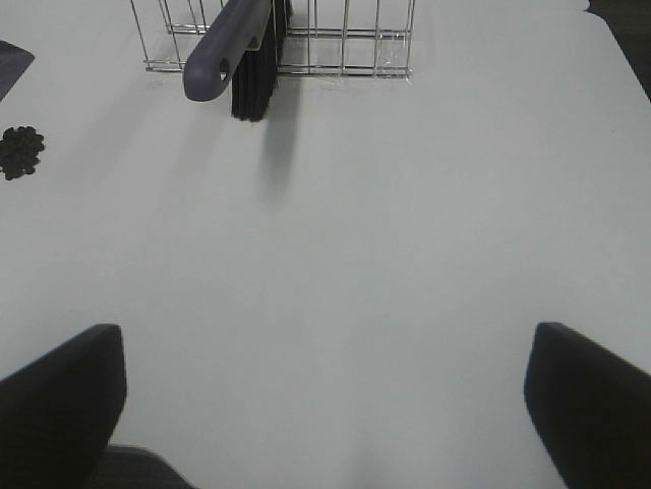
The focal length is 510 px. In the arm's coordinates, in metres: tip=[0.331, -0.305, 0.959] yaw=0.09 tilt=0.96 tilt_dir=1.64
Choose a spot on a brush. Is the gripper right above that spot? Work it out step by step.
Brush: pixel (229, 46)
Going straight down, the gripper lands: below the image
Gap right in the image ≈ -0.061 m
Gap up in the image ≈ 0.273 m
Image right, in the arm's axes = (cos(yaw), sin(yaw)) = (cos(0.09), sin(0.09)) = (0.996, 0.090)
Image up, in the arm's axes = (-sin(yaw), cos(yaw)) = (-0.090, 0.996)
Move = gap right × image right + gap up × image up = -0.061 × (0.996, 0.090) + 0.273 × (-0.090, 0.996) = (-0.085, 0.266) m
Goal = tip + move = (0.331, -0.305) + (-0.085, 0.266) = (0.246, -0.039) m
Length of the move = √((-0.085)² + 0.266²) = 0.279 m
Lined up (within 0.02 m)? 0.279 ≥ 0.02, so no
